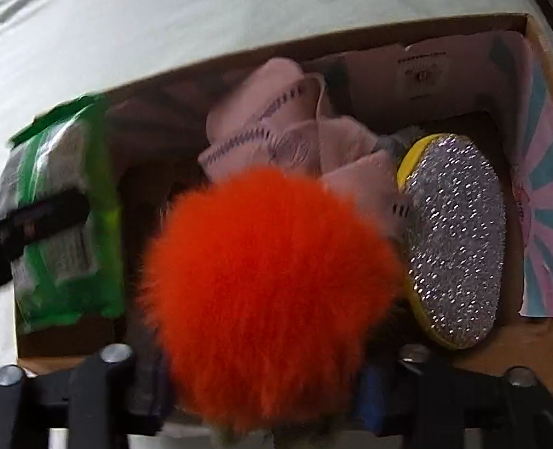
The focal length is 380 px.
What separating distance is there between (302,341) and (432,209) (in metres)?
0.090

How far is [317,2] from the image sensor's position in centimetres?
26.3

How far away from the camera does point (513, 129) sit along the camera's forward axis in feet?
0.584

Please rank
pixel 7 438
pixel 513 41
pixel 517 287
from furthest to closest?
1. pixel 517 287
2. pixel 513 41
3. pixel 7 438

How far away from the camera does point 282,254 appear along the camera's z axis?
7.8 cm

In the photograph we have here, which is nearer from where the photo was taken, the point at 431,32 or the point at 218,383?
the point at 218,383

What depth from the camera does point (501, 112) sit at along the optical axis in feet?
0.629

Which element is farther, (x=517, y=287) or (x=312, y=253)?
(x=517, y=287)

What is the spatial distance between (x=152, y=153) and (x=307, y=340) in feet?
0.706

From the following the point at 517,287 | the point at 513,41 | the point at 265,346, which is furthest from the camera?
the point at 517,287

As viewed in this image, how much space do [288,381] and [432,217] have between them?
9.4cm

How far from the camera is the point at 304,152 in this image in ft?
0.467

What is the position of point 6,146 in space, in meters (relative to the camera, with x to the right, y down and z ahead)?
(-0.335, -0.089, 0.367)

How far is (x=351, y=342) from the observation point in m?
0.079

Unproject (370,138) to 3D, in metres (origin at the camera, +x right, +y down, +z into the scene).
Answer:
(0.039, -0.034, 0.146)

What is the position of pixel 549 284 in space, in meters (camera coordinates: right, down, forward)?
(0.134, 0.033, 0.147)

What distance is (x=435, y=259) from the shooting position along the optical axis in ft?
0.454

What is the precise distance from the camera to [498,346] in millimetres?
155

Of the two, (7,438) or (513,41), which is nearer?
(7,438)

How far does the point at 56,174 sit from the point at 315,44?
0.431ft

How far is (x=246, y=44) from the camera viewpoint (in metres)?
0.278

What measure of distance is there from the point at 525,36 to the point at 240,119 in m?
0.146

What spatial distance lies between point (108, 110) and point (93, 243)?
89mm
